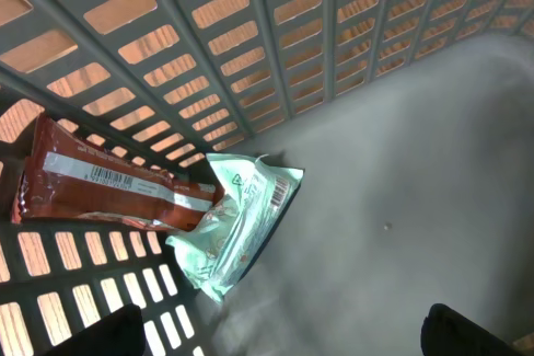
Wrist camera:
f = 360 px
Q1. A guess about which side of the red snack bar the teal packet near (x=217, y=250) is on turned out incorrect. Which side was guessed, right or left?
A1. Left.

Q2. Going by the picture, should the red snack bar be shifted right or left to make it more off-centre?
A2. Left.

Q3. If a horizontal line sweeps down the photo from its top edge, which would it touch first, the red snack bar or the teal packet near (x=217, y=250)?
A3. The red snack bar.

